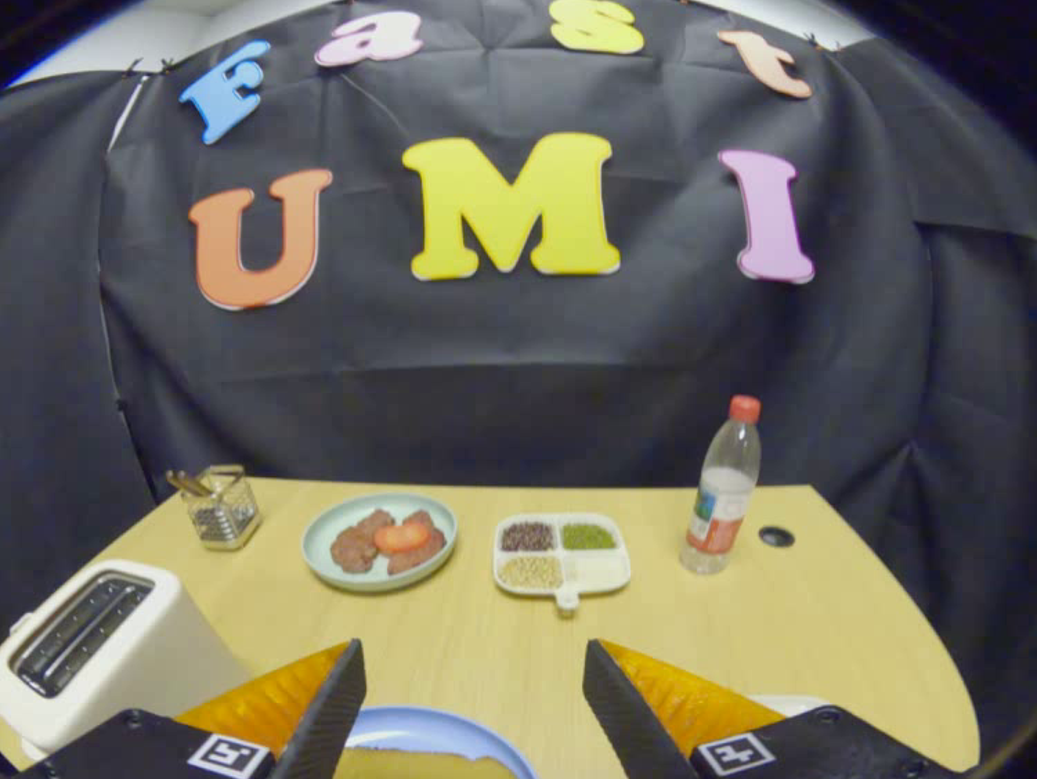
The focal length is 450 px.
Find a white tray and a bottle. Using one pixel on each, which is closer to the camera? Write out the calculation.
White tray: pixel (595, 567), depth ≈ 47.6 cm
Bottle: pixel (730, 464), depth ≈ 41.4 cm
Depths: 41.4 < 47.6
Closer: bottle
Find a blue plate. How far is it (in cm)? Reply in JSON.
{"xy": [398, 727], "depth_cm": 27.2}
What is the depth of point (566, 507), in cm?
63.9
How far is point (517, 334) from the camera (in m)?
0.717
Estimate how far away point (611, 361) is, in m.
0.717
